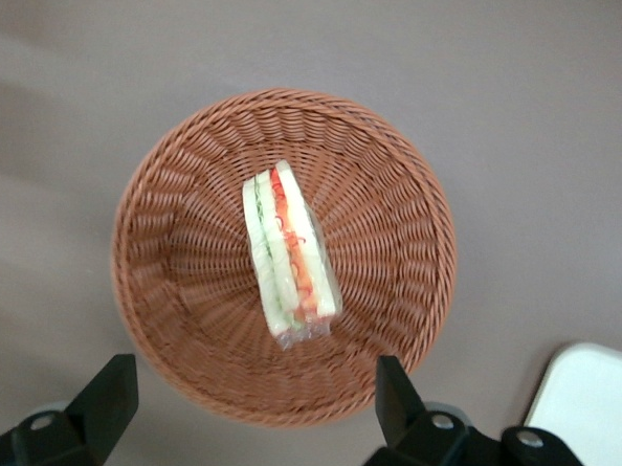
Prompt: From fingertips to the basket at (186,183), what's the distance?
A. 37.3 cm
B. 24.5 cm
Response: B

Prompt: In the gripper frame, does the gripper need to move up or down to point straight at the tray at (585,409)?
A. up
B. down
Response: B

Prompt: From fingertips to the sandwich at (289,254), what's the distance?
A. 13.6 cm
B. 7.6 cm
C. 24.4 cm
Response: A

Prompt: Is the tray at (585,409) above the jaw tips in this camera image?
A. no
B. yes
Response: A

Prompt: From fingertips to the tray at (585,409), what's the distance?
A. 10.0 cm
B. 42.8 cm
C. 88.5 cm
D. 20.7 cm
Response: B

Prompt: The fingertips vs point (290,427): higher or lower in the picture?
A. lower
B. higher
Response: B

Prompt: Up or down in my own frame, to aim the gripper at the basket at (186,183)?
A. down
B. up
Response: B

